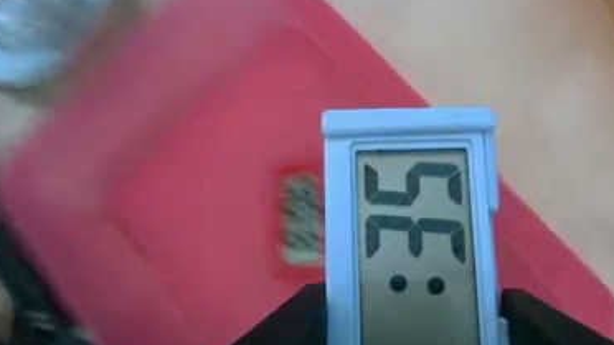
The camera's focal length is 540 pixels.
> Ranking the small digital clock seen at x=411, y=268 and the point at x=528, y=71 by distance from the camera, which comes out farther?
the point at x=528, y=71
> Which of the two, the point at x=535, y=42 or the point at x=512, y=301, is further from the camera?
the point at x=535, y=42
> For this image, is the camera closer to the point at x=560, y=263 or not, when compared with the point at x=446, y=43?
yes
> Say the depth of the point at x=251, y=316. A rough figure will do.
30 centimeters
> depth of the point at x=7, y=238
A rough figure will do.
35 centimeters
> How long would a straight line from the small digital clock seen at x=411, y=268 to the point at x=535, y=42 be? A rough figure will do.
24 centimeters
